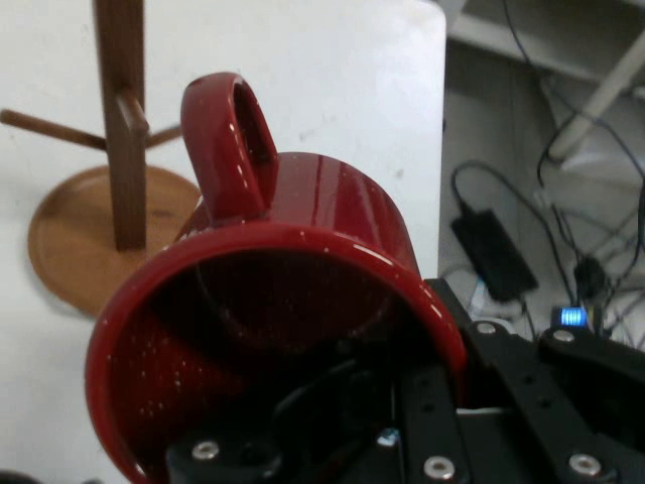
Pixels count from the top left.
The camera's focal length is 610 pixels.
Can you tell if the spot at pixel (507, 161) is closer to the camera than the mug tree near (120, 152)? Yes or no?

no

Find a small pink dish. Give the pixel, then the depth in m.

There isn't a small pink dish in this view.

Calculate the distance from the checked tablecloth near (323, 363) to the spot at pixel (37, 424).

I don't see a checked tablecloth.

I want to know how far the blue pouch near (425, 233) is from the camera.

There isn't a blue pouch in this view.

